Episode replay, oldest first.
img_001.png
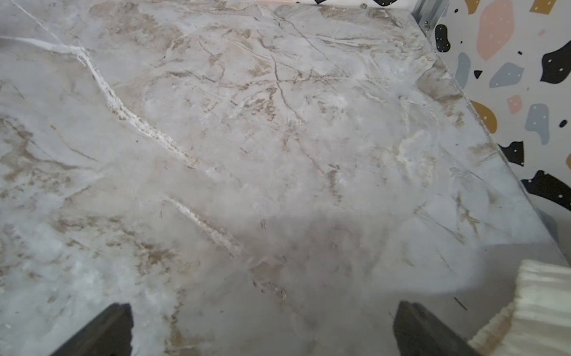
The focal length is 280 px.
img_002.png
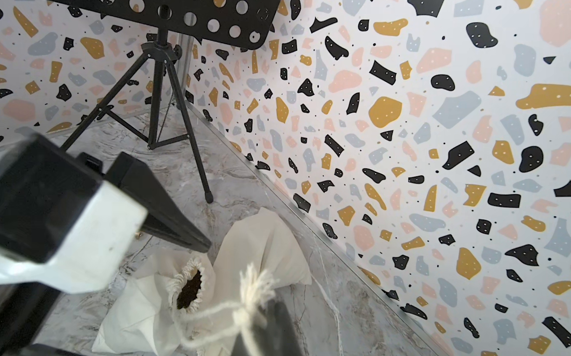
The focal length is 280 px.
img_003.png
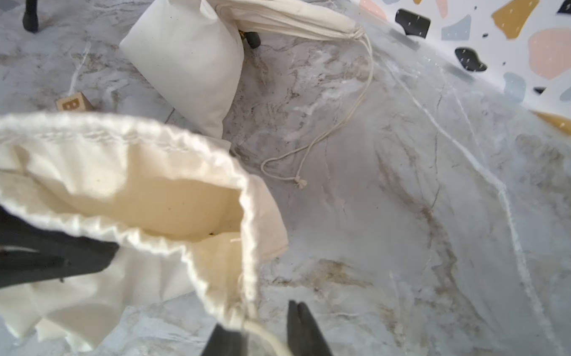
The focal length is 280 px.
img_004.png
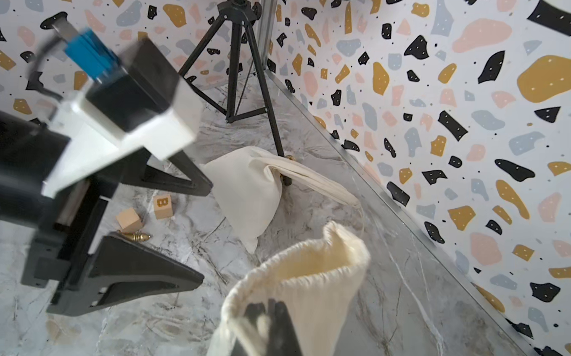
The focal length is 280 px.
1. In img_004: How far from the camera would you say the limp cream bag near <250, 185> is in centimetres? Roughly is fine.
Approximately 46 centimetres.
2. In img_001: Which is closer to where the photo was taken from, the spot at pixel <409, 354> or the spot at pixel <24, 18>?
The closer one is the spot at pixel <409, 354>.
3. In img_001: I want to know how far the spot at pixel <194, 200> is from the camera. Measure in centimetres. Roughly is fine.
Around 21 centimetres.
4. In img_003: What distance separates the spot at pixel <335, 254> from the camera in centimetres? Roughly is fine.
Maybe 30 centimetres.
